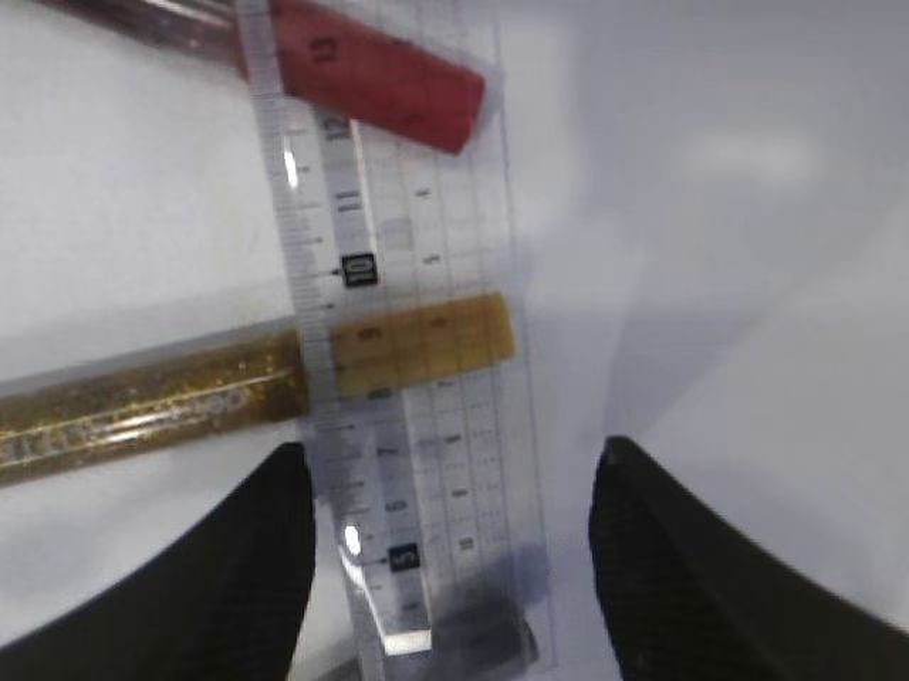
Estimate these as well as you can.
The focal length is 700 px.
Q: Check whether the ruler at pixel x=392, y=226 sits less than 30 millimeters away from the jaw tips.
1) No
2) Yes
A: 1
